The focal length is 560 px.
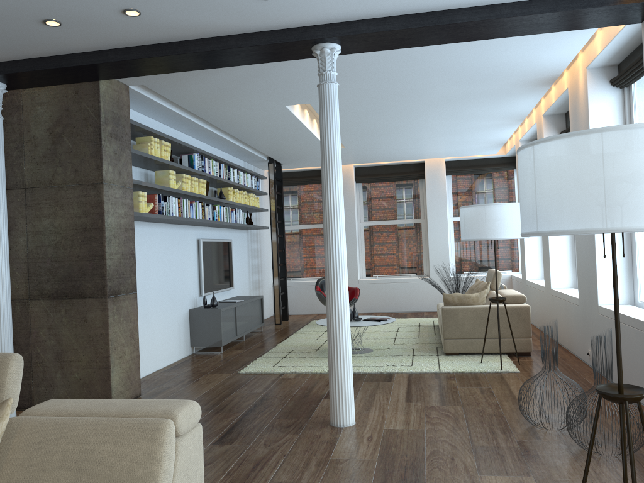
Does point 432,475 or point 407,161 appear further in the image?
point 407,161

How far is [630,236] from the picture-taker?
17.7ft

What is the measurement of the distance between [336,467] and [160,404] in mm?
1434

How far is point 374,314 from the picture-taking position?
36.3 ft

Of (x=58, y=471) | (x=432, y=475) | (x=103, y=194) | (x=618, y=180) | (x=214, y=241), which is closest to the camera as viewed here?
(x=618, y=180)

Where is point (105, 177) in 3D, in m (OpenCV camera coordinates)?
(-1.91, -0.57, 4.92)

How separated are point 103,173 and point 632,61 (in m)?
4.84

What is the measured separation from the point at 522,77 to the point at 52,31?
14.1 ft

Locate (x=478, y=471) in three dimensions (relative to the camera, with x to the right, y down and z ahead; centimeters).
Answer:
(91, 135, 326)

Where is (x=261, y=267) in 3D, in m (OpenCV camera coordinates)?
(-1.19, 0.51, 10.91)

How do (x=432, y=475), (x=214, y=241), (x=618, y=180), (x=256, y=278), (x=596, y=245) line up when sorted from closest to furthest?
(x=618, y=180)
(x=432, y=475)
(x=596, y=245)
(x=214, y=241)
(x=256, y=278)

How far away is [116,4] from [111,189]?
1823 mm

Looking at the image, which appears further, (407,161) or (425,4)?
(407,161)

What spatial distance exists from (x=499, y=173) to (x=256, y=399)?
7.87m

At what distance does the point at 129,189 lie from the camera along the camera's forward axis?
533cm

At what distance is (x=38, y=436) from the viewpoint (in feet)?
7.42

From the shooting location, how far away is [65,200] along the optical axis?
496 centimetres

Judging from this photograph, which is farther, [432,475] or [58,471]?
[432,475]

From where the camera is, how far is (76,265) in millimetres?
4937

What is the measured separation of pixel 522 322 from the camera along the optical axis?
6419 millimetres

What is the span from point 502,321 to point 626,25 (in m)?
3.35

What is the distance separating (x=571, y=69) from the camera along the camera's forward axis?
5983mm

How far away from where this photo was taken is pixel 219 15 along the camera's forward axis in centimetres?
388
